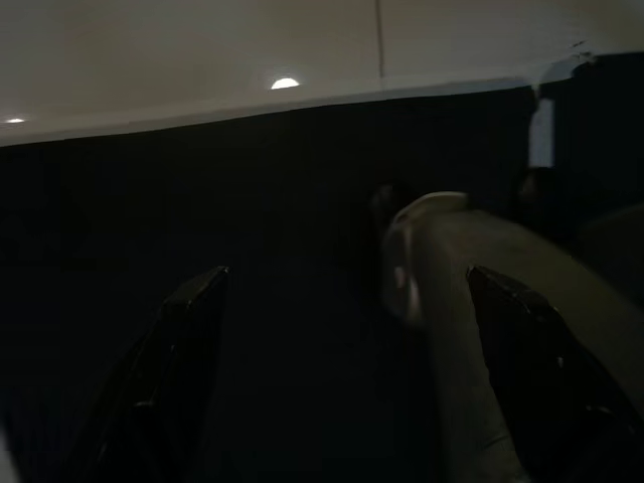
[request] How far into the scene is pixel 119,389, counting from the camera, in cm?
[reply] Around 6.7 cm
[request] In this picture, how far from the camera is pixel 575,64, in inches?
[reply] Around 23.0 in
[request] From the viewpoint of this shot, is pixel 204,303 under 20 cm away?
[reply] Yes
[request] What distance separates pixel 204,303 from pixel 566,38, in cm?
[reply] Around 67.9 cm
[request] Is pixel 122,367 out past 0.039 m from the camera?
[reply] Yes
